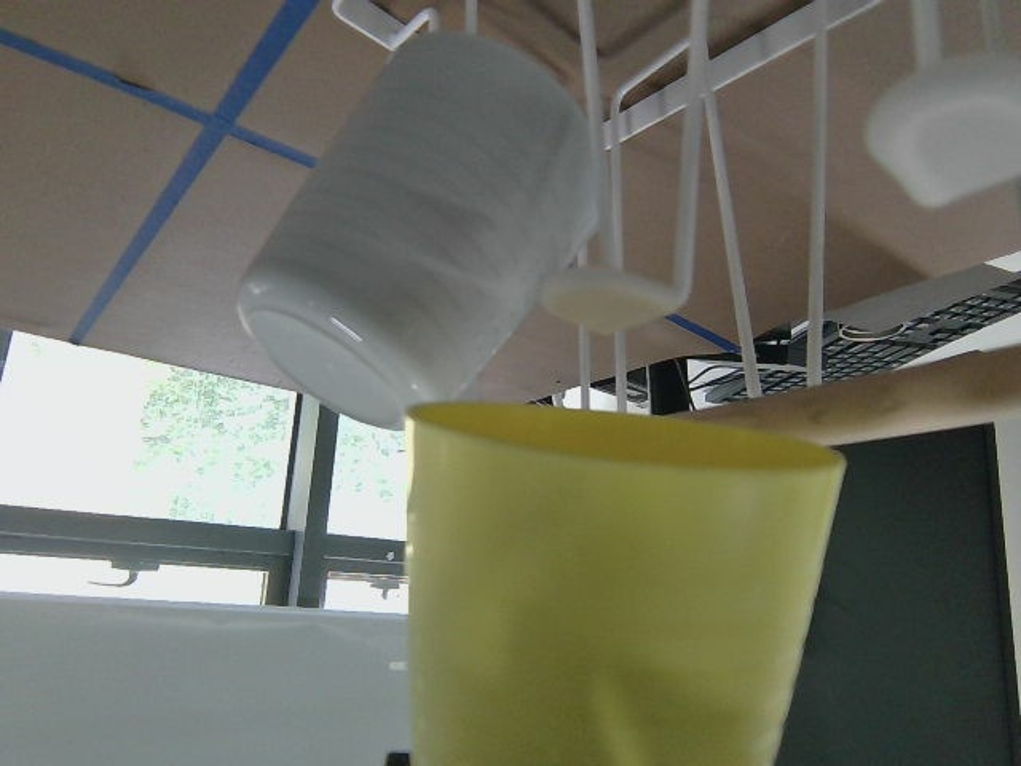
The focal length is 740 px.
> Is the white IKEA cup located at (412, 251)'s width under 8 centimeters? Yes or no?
Yes.
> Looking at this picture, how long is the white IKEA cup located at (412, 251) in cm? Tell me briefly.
9.8 centimeters, roughly.
